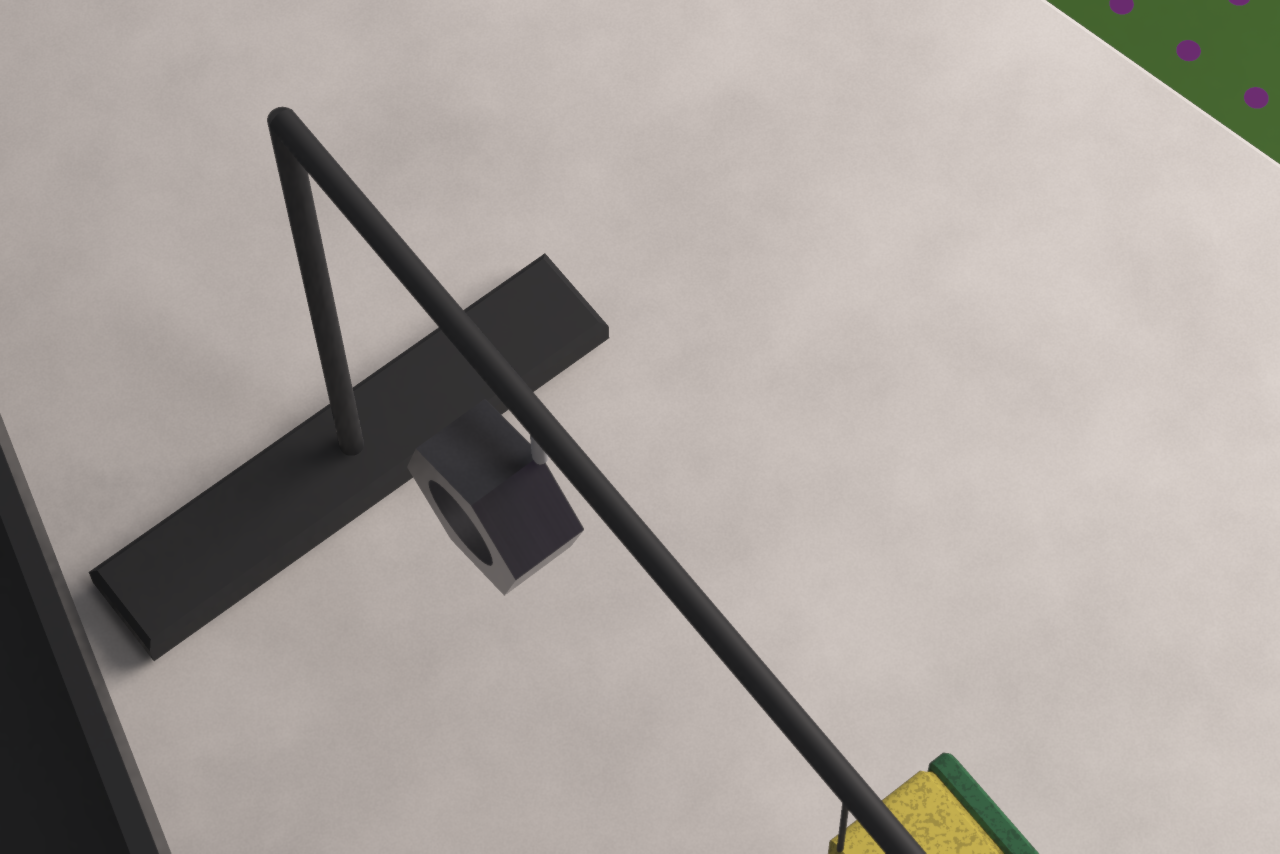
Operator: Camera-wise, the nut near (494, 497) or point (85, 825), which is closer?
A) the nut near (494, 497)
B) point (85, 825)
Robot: A) the nut near (494, 497)
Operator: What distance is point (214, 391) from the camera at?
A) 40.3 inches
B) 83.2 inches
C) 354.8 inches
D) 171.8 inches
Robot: A) 40.3 inches
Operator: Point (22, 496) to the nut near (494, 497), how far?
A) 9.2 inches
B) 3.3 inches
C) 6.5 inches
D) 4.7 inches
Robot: D) 4.7 inches
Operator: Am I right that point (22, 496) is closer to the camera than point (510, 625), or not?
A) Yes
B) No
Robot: A) Yes
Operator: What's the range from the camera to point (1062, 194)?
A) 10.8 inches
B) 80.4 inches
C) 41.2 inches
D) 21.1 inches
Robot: C) 41.2 inches
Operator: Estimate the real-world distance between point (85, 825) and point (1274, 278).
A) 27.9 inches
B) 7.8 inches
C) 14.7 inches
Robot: C) 14.7 inches
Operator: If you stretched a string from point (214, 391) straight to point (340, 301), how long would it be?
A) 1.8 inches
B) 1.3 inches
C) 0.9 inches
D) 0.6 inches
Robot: A) 1.8 inches
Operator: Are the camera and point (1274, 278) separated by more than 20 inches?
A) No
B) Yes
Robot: B) Yes
